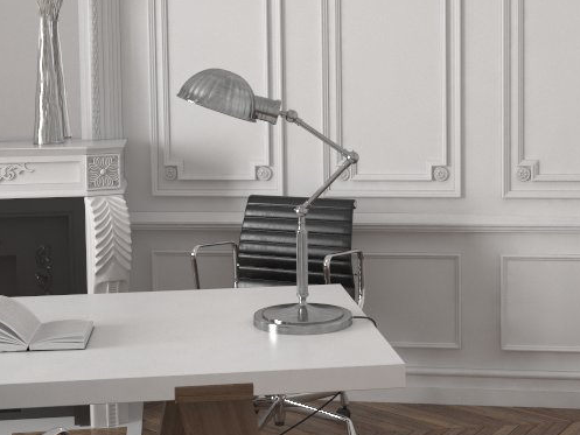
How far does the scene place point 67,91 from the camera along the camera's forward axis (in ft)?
14.6

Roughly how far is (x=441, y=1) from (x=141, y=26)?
130 centimetres

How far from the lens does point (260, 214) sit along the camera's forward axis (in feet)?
13.8

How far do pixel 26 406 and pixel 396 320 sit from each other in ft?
7.72

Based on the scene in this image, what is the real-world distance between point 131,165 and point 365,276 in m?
1.14

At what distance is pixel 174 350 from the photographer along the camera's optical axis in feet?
8.51

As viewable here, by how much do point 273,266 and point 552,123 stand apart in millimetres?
1297

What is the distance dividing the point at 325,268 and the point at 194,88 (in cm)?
123

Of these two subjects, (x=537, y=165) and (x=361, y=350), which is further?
(x=537, y=165)

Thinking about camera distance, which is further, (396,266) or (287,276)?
(396,266)

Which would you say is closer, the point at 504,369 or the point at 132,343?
the point at 132,343

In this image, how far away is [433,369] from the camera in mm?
4459

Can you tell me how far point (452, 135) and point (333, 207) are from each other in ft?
2.10

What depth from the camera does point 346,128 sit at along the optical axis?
14.4 ft

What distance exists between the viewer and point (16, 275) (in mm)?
4271

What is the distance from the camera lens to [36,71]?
4414 millimetres

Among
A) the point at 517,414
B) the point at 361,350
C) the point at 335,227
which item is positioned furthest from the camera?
the point at 517,414

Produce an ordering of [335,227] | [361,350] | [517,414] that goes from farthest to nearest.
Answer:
[517,414]
[335,227]
[361,350]

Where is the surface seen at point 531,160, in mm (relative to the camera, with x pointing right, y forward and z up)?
(1005, 4279, 238)

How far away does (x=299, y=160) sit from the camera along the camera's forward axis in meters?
4.43

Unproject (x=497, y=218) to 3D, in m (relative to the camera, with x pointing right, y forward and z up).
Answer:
(0.87, 4.33, 0.00)

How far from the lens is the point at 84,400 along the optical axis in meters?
2.38

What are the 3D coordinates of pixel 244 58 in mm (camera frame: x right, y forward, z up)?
(-196, 4408, 684)
